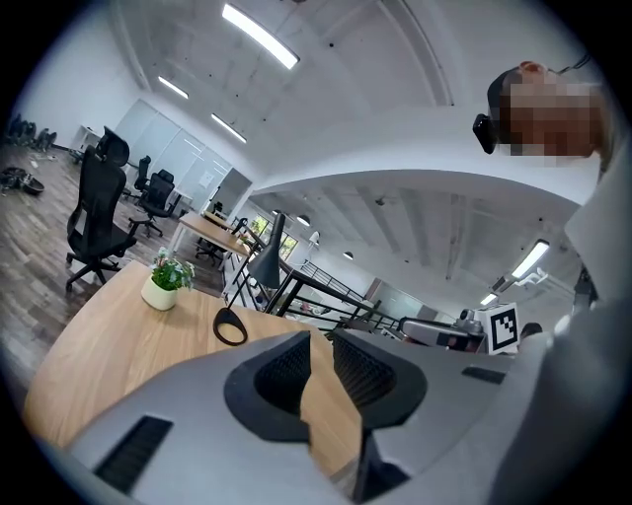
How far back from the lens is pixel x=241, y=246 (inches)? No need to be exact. I'd say 85 inches.
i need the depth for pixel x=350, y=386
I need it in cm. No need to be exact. Estimated at 8 centimetres.
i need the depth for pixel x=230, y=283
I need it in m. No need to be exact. Somewhere near 2.03 metres.
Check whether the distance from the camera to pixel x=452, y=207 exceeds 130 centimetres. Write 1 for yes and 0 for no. 1
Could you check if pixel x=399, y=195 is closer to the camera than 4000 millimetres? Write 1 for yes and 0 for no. 1
